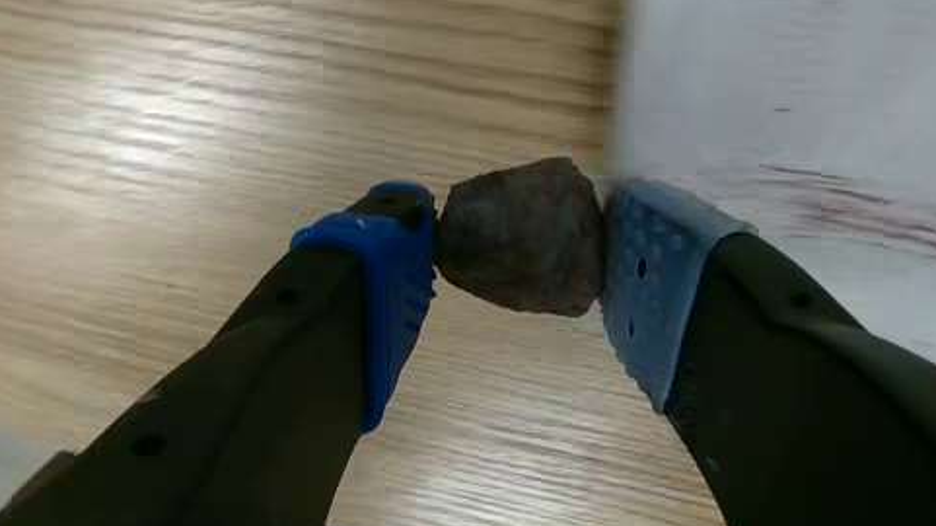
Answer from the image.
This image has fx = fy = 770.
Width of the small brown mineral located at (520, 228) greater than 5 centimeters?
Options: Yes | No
No
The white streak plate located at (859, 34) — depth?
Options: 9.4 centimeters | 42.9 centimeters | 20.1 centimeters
9.4 centimeters
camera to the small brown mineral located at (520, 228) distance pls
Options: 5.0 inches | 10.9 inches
5.0 inches
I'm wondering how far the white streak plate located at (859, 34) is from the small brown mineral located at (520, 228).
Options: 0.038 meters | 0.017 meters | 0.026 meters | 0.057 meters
0.057 meters
